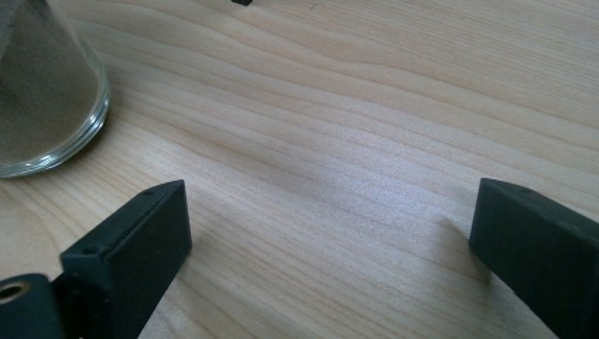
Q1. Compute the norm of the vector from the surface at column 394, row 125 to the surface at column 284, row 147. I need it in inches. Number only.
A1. 1.7

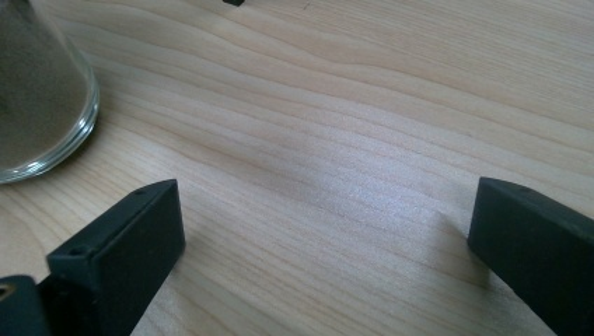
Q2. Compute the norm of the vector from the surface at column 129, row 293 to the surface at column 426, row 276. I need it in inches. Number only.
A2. 3.1

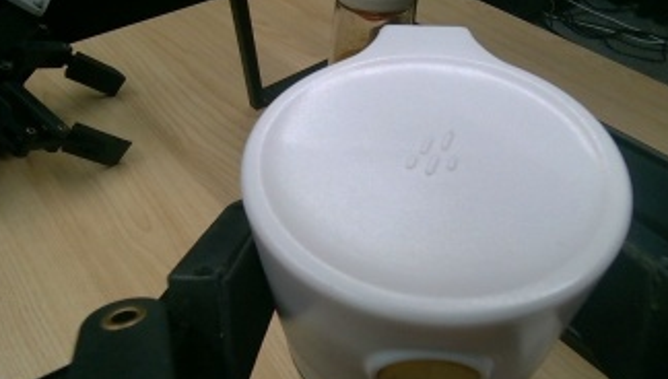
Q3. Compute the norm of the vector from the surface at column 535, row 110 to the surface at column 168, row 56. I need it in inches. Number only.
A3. 17.7

